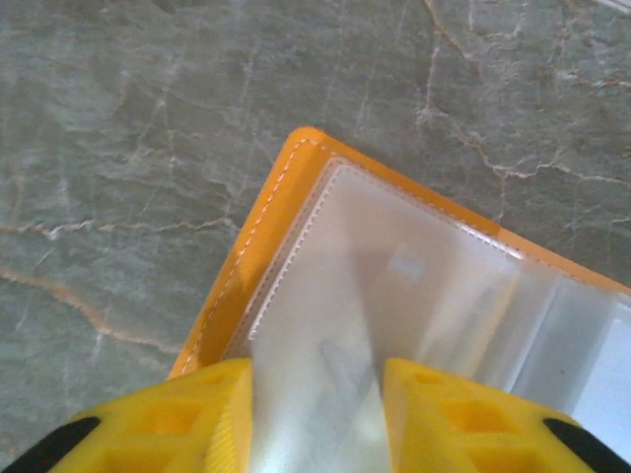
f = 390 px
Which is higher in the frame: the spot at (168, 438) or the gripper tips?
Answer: The gripper tips
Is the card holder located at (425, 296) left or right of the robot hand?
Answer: Right
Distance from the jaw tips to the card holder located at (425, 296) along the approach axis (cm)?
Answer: 1.2 cm
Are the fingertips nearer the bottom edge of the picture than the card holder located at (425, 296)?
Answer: Yes
